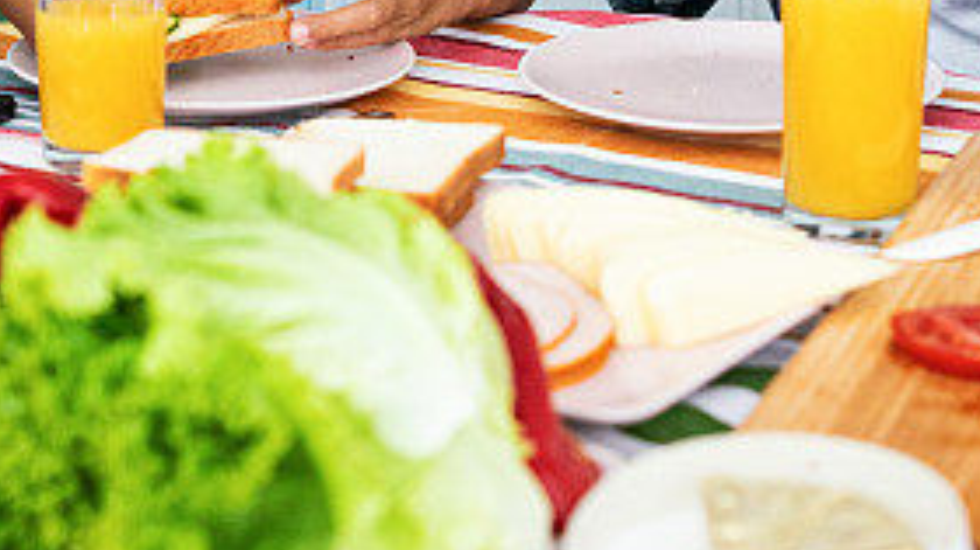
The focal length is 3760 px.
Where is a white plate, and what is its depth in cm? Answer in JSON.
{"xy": [673, 75], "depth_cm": 187.7}
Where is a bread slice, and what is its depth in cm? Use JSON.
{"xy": [194, 141], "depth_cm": 159.7}
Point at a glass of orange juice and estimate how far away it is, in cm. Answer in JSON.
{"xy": [852, 61], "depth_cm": 165.2}
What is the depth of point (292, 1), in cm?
192.6
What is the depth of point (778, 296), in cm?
149.3
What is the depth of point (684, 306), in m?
1.475
